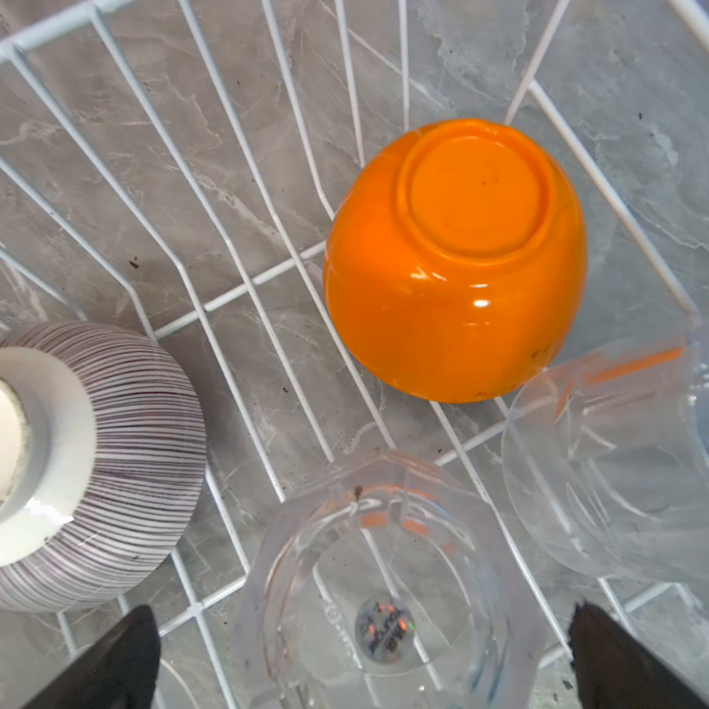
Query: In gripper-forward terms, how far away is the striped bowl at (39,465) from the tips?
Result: approx. 5.3 centimetres
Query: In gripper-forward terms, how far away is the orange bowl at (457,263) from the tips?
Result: approx. 8.5 centimetres
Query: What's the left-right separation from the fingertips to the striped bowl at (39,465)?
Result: left by 10.3 centimetres
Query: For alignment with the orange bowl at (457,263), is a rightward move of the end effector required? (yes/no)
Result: yes
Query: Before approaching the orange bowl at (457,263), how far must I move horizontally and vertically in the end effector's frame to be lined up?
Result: right by 3.3 centimetres, up by 5.4 centimetres
